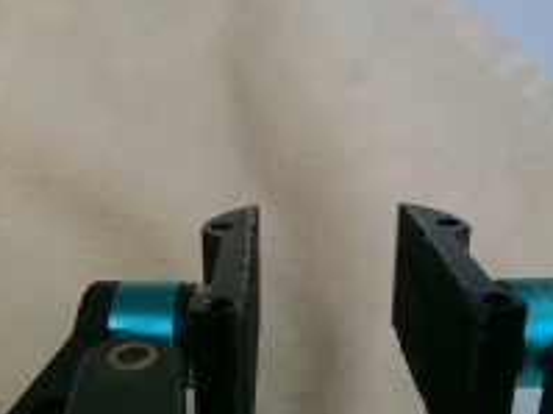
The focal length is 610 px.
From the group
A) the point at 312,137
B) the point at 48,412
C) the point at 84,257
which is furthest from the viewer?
the point at 312,137

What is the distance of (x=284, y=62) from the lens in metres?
0.18

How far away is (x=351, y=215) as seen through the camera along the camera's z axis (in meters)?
0.16

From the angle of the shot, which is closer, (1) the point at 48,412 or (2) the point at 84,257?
(1) the point at 48,412

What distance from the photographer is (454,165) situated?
0.17 m

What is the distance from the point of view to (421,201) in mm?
167

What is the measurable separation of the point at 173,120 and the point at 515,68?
10.8 cm

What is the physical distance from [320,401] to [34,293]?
0.07m

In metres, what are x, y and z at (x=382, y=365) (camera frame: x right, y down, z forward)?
(0.025, 0.038, 0.144)

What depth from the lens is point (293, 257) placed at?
0.16 metres

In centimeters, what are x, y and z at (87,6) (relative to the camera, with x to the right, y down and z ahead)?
(-5.9, -6.2, 18.9)

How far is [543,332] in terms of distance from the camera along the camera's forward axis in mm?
77

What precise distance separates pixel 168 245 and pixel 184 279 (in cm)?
1.0

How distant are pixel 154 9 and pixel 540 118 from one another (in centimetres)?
12.3

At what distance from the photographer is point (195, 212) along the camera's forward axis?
159 mm

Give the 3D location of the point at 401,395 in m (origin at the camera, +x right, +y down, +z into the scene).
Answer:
(0.030, 0.045, 0.141)

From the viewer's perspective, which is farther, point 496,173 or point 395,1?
point 395,1

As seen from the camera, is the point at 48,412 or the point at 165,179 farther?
the point at 165,179

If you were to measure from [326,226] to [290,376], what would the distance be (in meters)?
0.04

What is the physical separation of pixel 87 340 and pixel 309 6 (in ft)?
0.49

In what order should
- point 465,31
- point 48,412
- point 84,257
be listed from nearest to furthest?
point 48,412, point 84,257, point 465,31

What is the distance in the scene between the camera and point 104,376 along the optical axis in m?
0.07

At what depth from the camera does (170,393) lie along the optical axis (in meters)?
0.06
